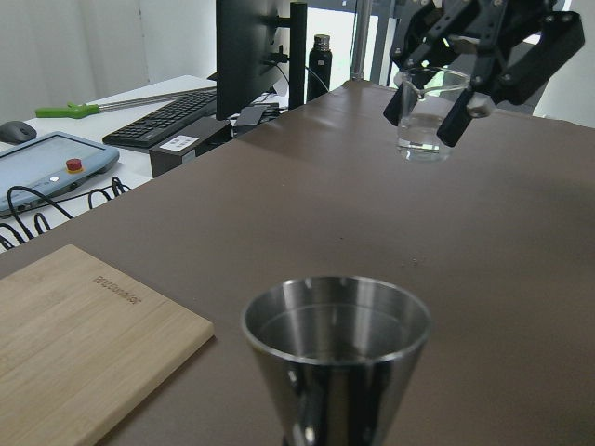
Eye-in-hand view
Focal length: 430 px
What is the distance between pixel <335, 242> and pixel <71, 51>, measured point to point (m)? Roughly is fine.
Approx. 2.23 m.
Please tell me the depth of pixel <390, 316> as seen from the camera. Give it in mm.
Approx. 165 mm.
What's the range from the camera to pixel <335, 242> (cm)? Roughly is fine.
Approx. 60 cm.
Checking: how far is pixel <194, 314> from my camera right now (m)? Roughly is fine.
Approx. 0.45 m.
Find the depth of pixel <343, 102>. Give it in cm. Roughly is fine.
Approx. 112 cm.
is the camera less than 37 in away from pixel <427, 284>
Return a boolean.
True
